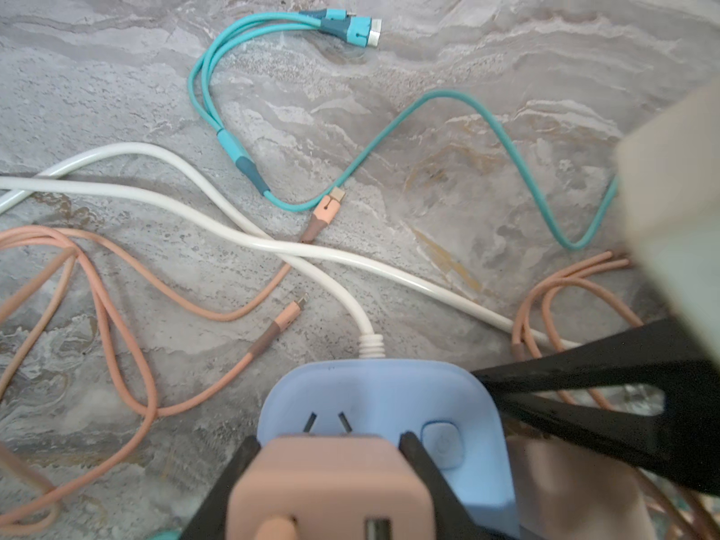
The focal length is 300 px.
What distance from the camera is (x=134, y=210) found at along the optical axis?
0.523ft

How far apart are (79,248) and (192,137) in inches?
3.35

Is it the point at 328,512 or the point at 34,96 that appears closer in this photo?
the point at 328,512

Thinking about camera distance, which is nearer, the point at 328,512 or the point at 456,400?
the point at 328,512

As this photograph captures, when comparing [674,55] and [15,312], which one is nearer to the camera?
[15,312]

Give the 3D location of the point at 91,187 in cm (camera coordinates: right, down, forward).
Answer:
(-14.9, -4.3, 15.4)

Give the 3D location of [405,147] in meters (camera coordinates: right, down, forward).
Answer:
(0.027, -0.070, 0.192)

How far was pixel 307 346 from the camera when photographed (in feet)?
0.497

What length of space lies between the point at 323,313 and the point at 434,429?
0.071m

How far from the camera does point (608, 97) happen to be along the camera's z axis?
221mm

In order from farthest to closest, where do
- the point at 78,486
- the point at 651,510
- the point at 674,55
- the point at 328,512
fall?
the point at 674,55 → the point at 651,510 → the point at 78,486 → the point at 328,512

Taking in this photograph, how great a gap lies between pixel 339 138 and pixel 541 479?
0.610 ft

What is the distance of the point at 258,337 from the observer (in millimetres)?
145

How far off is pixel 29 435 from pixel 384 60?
27.9 centimetres

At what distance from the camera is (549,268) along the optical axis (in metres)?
0.181

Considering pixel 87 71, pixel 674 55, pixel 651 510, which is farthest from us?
pixel 674 55

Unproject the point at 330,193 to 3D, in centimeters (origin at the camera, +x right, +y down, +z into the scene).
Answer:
(-1.8, -4.0, 17.1)

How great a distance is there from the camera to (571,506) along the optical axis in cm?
12.2

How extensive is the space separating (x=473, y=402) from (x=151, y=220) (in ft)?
0.595

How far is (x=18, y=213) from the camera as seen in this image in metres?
0.151

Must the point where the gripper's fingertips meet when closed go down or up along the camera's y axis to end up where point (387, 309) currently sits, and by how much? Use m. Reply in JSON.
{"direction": "up", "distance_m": 0.033}

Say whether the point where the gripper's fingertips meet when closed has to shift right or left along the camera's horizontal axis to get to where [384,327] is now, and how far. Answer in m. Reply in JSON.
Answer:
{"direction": "right", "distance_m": 0.022}

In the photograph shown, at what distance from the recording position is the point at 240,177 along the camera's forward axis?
0.173 meters

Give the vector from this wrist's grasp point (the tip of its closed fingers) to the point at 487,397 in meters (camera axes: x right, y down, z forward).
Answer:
(0.060, -0.005, 0.033)

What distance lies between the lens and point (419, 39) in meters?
0.218

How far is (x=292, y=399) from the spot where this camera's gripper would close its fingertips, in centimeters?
2.8

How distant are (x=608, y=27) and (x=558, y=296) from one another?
7.89 inches
